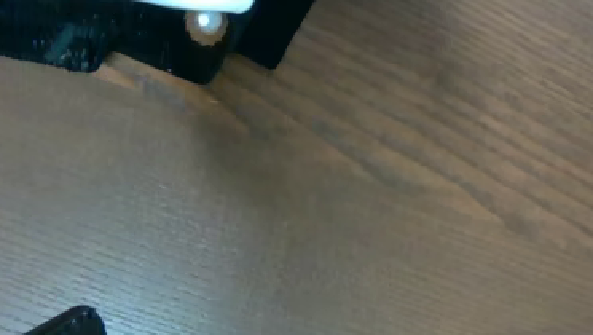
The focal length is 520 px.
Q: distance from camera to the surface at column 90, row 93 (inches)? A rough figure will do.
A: 11 in
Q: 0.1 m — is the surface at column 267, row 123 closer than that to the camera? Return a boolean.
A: false
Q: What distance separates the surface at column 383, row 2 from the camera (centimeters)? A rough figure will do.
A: 30 cm
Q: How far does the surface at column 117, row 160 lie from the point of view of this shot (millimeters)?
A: 272 mm
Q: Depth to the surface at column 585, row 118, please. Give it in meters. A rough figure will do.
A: 0.32 m
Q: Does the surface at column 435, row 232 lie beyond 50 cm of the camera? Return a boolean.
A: false
